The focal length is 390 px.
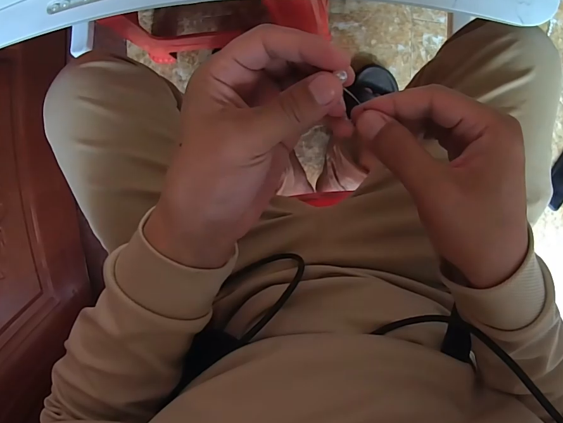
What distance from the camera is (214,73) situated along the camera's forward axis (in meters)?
0.194

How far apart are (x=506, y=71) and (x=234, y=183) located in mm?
307

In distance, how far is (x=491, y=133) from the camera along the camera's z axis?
173mm

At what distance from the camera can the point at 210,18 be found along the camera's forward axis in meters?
0.728

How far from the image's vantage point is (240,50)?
0.191 metres

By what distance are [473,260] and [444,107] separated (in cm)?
8.1

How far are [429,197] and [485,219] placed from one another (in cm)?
3.1

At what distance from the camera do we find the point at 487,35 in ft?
1.118

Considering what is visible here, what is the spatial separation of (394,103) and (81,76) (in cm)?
33.5

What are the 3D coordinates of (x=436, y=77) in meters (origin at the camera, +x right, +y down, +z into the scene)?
(0.163, -0.150, 0.382)

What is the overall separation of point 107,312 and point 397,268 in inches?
9.59

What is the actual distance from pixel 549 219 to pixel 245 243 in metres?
0.801

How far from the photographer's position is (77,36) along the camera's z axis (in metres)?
0.523

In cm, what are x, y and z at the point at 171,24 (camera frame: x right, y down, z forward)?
(-23.9, -39.9, 73.5)

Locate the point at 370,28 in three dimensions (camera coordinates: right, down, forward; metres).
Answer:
(0.172, -0.378, 0.719)

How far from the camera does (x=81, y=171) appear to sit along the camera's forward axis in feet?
1.218

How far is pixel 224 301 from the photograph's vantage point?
0.353 m

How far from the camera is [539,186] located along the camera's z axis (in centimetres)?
34.2
